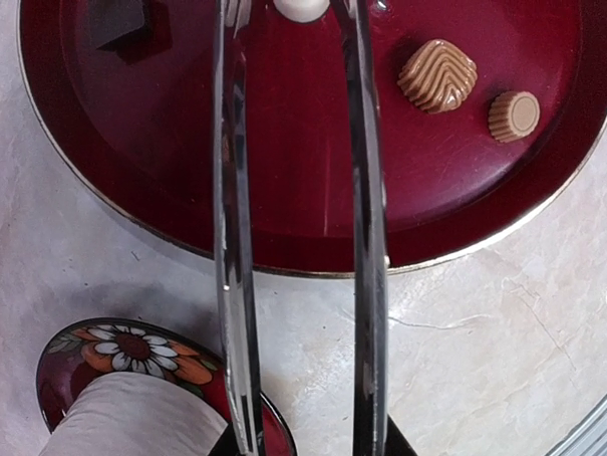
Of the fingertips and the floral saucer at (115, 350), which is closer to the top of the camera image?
The floral saucer at (115, 350)
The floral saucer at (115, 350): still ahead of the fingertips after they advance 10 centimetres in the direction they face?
No
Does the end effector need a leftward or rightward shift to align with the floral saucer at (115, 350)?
left
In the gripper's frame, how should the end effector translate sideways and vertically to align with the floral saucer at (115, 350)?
Left by 9.8 centimetres, down by 3.1 centimetres
